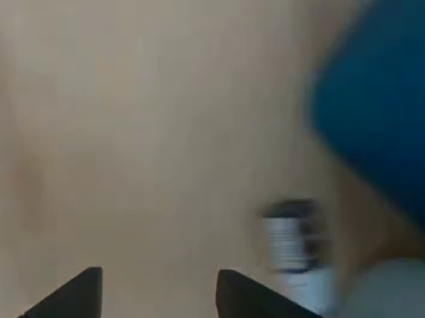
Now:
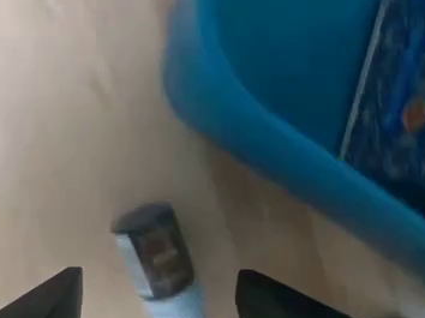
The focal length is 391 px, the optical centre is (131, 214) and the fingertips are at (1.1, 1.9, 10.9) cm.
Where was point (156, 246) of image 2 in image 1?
[308, 229]
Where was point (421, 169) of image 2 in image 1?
out of view
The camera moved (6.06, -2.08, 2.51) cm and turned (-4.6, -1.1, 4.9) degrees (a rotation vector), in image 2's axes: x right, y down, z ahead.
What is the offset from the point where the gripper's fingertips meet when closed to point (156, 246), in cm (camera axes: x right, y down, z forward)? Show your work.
Match in image 1: (308, 229)
Lens distortion: small
With the camera's turn undone = (308, 229) rotated by (4.6, 1.1, -4.9) degrees = (317, 182)
Disparity in x = 317 − 156 = 161 px
Pixels from centre = 317 − 131 = 186 px
Depth = (focal length × move right − pixels from centre × move ahead) ÷ disparity = (391 × 6.06 − 186 × 2.51) ÷ 161 = (2369.46 − 466.86) ÷ 161 = 1902.6 ÷ 161 = 11.8 cm
Right of the camera = (x − centre x) × depth ÷ focal length = (156 − 131) × 11.8 ÷ 391 = 0.8 cm
Down from the camera = (y − centre y) × depth ÷ focal length = (246 − 214) × 11.8 ÷ 391 = 1.0 cm
From the fingertips = (right, down, depth) − fingertips = (0.8, 1.0, 11.8) − (1.1, 1.9, 10.9) = (-0.3, -0.9, 0.9) cm
Between the fingers? maybe
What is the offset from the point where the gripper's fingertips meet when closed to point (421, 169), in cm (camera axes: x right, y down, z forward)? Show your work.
Match in image 1: out of view, so can't triangulate
Estimated depth ≈ 9.5 cm
Right of the camera = (x − centre x) × depth ÷ focal length = (421 − 131) × 9.5 ÷ 391 = 7.0 cm
Down from the camera = (y − centre y) × depth ÷ focal length = (169 − 214) × 9.5 ÷ 391 = -1.1 cm
From the fingertips = (right, down, depth) − fingertips = (7.0, -1.1, 9.5) − (1.1, 1.9, 10.9) = (5.9, -3.0, -1.4) cm
Between the fingers? no
